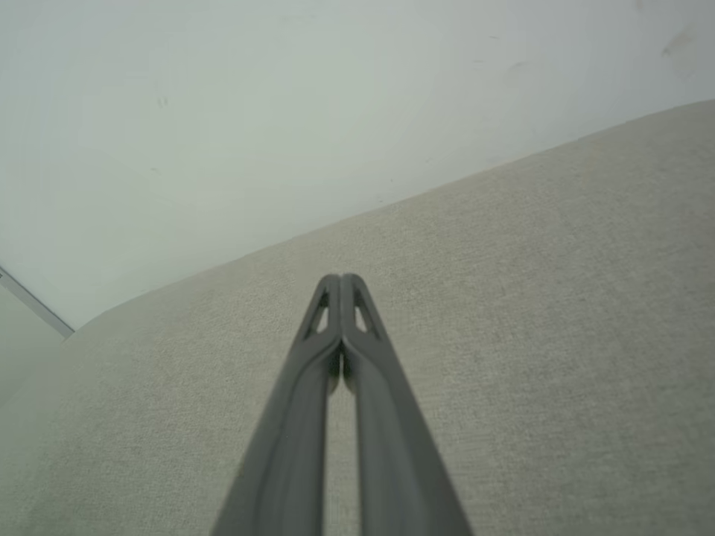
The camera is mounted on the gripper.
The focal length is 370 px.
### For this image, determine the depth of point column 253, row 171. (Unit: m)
0.673 m

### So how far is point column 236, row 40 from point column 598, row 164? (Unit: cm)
52.8 cm

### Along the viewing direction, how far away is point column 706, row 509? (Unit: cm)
15.5 cm

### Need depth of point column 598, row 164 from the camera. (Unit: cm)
37.2 cm

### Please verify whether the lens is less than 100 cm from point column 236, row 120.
yes

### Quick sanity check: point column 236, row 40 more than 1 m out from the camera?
no

